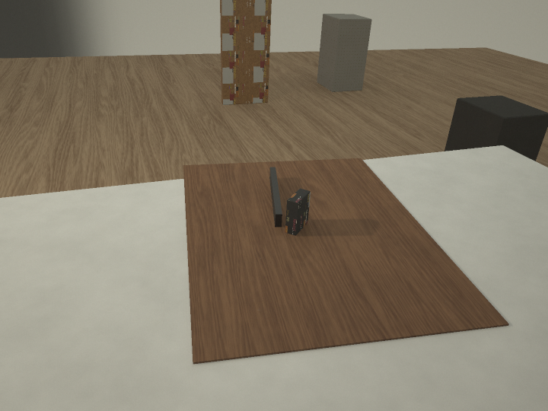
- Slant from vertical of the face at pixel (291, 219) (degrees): 0
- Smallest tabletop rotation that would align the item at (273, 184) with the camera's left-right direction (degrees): 87
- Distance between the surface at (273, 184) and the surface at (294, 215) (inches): 4.4
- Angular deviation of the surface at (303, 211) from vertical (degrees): 0
